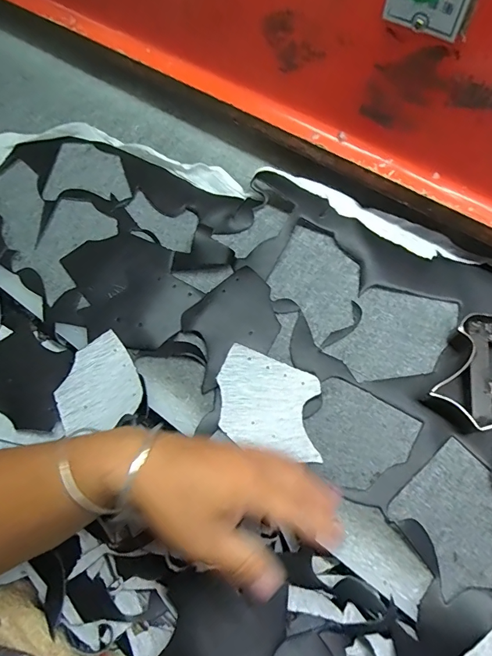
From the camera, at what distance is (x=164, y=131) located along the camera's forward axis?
557mm

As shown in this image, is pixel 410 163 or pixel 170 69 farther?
pixel 170 69

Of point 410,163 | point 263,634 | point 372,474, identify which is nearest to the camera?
point 263,634

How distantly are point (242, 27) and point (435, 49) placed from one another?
0.190m

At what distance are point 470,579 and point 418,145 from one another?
1.291 ft

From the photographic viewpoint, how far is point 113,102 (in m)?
0.591

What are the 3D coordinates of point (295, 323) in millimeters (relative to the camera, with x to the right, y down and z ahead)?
(54, -5, 444)

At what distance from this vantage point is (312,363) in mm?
422

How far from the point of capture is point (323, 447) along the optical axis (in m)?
0.392

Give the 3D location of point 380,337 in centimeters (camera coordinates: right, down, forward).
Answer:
(14.1, 1.0, 43.2)

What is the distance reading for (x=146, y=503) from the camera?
252mm

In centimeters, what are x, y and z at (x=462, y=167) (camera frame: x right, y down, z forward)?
(20.8, -15.5, 39.6)

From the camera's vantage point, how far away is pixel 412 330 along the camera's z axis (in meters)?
0.433

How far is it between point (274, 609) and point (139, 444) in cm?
20.3

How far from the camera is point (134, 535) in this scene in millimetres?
373

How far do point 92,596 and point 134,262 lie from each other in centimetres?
32.8

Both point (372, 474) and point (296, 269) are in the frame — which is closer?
point (372, 474)

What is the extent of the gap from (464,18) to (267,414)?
0.353 m

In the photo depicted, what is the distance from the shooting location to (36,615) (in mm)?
347

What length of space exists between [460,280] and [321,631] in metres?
0.367

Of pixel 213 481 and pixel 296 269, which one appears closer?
pixel 213 481

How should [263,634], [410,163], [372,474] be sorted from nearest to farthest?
1. [263,634]
2. [372,474]
3. [410,163]

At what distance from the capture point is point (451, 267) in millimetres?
454
